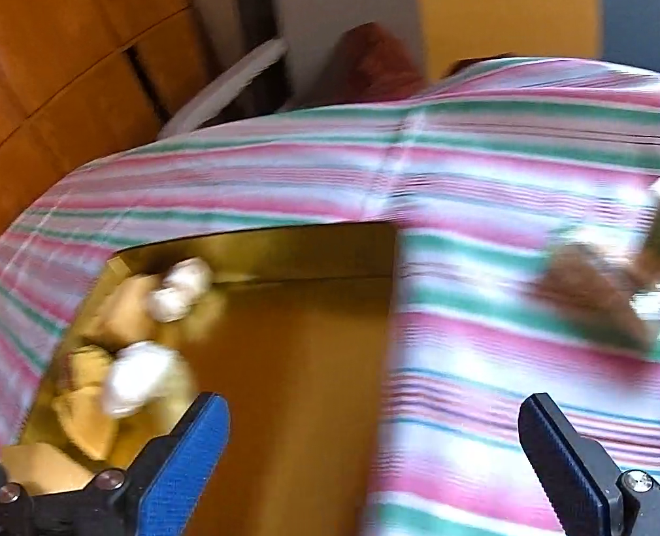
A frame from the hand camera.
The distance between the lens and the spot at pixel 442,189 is 33 cm.
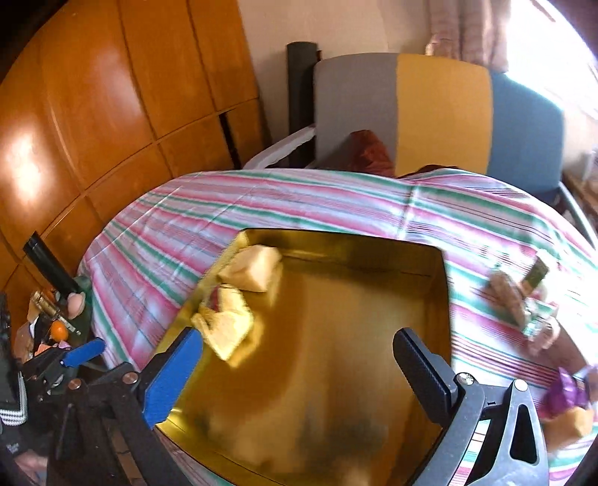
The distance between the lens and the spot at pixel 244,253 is 30 cm.
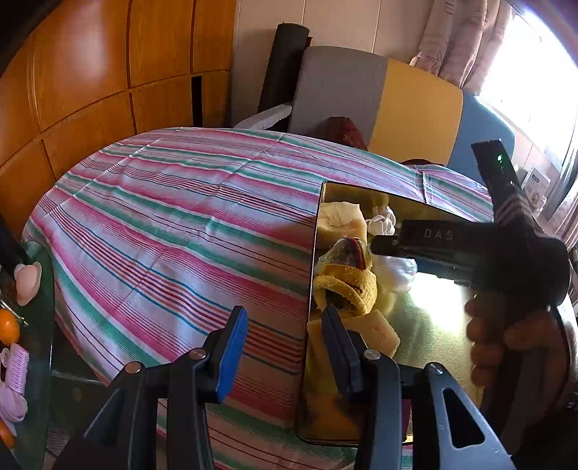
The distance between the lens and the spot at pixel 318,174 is 37 cm.
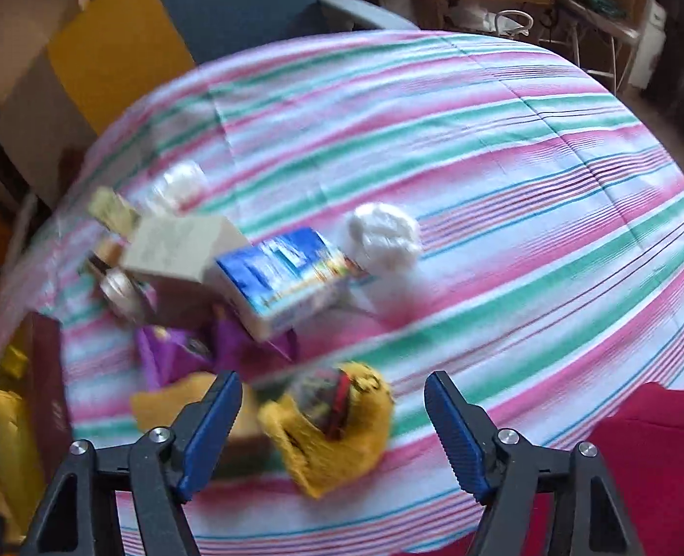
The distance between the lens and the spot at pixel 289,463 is 13 cm.
